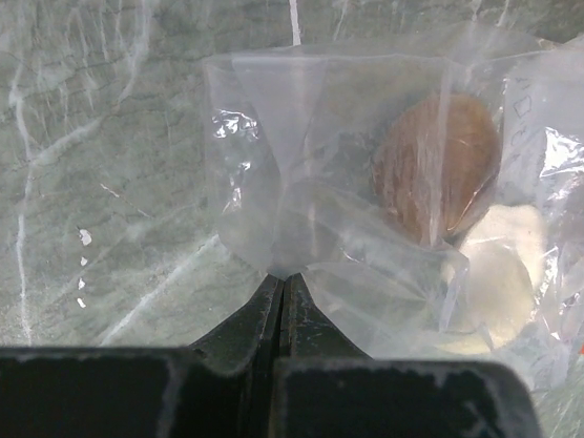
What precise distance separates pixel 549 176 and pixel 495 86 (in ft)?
0.242

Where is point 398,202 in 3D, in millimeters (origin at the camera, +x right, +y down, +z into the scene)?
(55, -9, 211)

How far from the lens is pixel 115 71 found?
0.157m

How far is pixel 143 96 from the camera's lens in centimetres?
16.3

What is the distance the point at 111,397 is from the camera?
0.107ft

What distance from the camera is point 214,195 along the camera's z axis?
0.185 meters

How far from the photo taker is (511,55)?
0.694 ft

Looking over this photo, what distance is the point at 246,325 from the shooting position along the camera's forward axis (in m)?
0.093

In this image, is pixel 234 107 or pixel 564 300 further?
pixel 564 300

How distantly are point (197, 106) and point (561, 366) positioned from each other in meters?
0.346

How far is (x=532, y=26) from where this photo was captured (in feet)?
0.695

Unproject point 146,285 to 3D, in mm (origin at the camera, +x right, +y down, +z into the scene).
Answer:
(-66, 30, 187)

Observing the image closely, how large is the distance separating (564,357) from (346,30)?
1.027 ft

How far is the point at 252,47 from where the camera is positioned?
0.170 m

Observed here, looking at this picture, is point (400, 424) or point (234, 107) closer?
point (400, 424)

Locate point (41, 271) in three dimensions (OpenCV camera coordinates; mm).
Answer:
(-103, 22, 171)

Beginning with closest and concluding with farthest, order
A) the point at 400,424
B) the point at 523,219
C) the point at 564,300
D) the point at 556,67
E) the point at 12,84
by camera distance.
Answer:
1. the point at 400,424
2. the point at 12,84
3. the point at 556,67
4. the point at 523,219
5. the point at 564,300

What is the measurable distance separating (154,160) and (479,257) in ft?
0.627

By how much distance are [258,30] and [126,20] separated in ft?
0.164

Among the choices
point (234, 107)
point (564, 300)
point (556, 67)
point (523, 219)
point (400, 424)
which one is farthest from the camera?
point (564, 300)

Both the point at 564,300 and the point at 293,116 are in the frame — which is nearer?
the point at 293,116

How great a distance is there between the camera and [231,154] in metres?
0.182

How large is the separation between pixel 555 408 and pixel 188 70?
394mm
